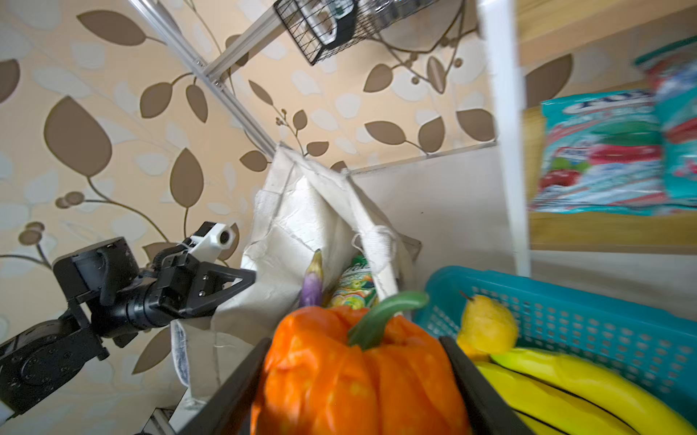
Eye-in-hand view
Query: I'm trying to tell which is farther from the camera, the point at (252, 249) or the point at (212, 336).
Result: the point at (252, 249)
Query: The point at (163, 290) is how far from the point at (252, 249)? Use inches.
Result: 4.4 inches
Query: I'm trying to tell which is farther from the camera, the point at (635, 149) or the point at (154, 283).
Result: the point at (154, 283)
